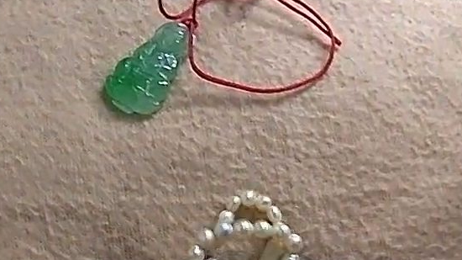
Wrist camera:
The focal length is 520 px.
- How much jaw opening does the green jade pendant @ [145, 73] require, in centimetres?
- Around 1.5 centimetres across.
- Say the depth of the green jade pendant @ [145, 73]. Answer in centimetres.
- Roughly 13.6 centimetres from the viewpoint.
